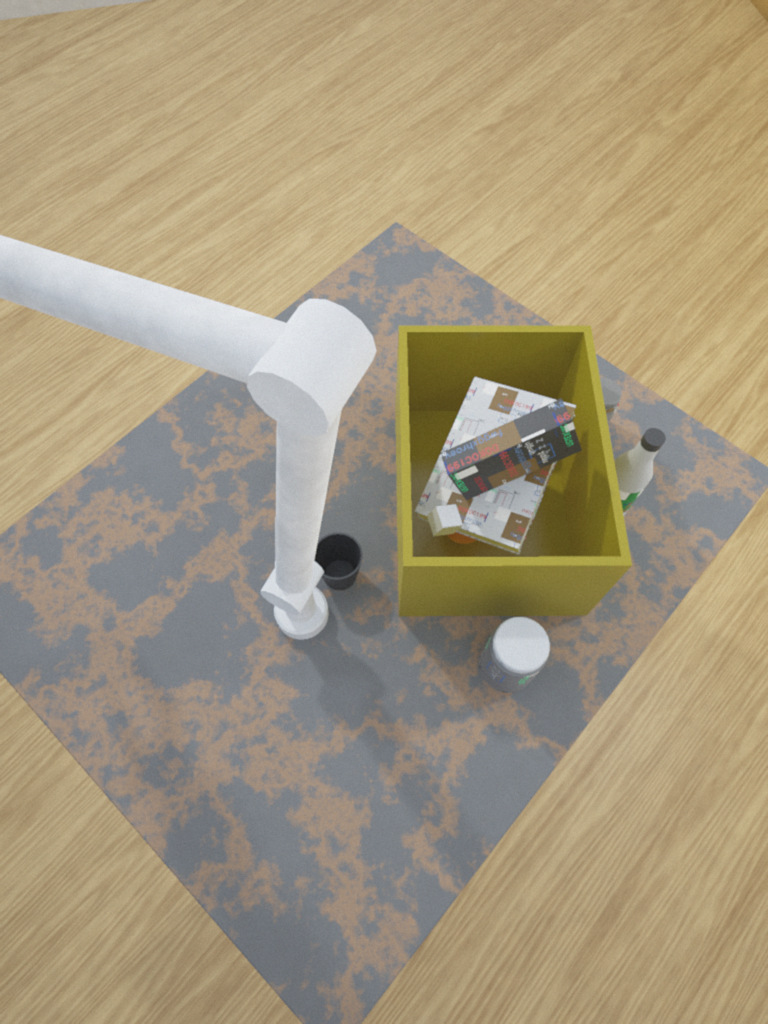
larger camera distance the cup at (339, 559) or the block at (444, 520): The cup.
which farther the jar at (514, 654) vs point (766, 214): Point (766, 214).
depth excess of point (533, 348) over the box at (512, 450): 18.0 centimeters.
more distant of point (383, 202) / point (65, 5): Point (65, 5).
